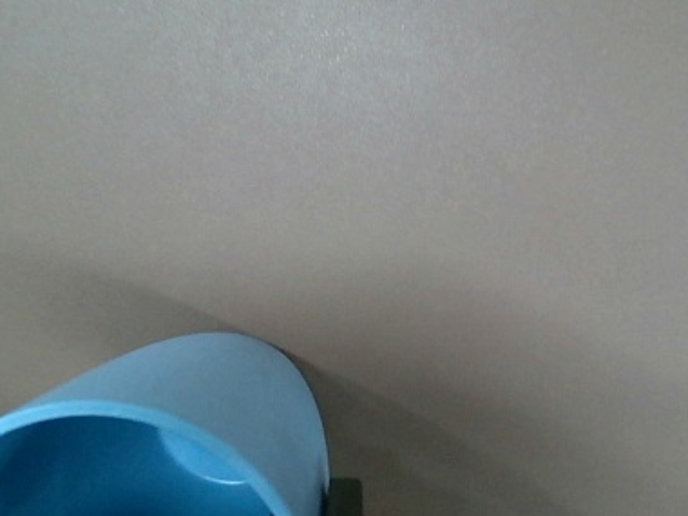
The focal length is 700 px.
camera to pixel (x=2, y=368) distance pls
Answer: 8.6 inches
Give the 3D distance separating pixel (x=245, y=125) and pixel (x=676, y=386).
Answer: 6.1 inches
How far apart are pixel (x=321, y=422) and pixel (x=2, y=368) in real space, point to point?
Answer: 3.9 inches
